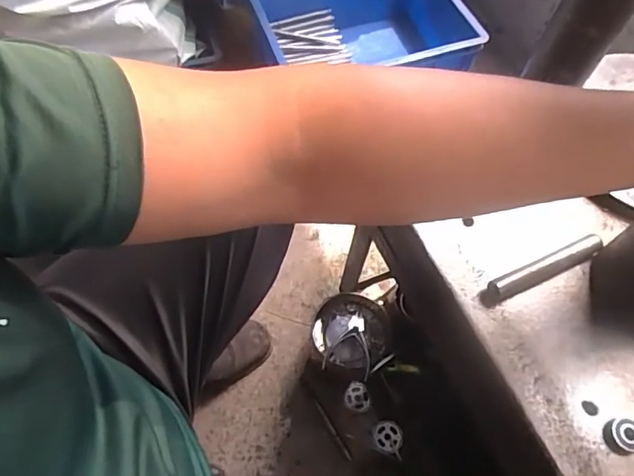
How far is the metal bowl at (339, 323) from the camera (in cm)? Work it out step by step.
Edges: (311, 332), (391, 332)
True span ≈ 12.8 cm
Apparent span = 391 - 311 = 80 px
Focal length ≈ 510 px
Distance from the camera = focal length · true span / apparent span = 510 · 12.8 / 80 = 81.6 cm
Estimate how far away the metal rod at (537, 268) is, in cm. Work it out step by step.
Edges: (488, 294), (602, 241)
True span ≈ 13.6 cm
Apparent span = √((602 - 488)² + (294 - 241)²) = 126 px
Distance from the camera = focal length · true span / apparent span = 510 · 13.6 / 126 = 55.0 cm
